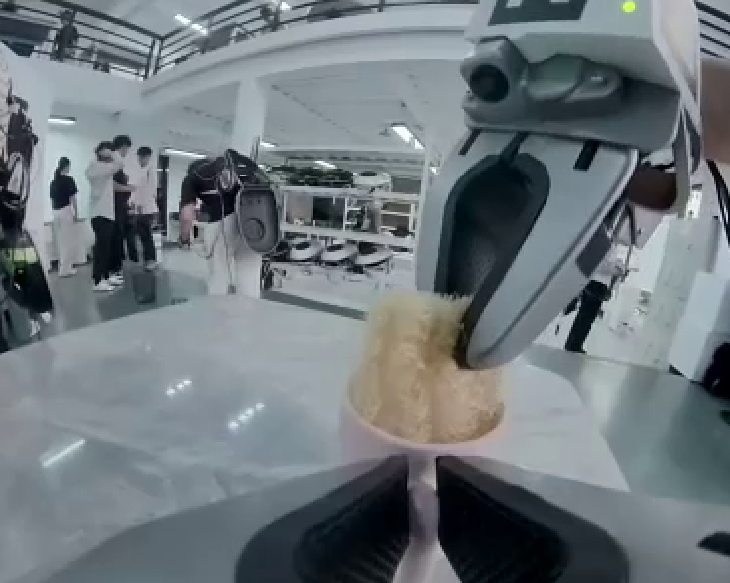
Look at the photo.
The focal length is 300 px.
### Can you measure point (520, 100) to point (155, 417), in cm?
33 centimetres.

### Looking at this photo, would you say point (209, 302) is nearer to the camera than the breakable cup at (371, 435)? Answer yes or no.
No.

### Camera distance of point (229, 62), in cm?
284 centimetres.

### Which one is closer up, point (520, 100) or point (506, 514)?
Point (506, 514).

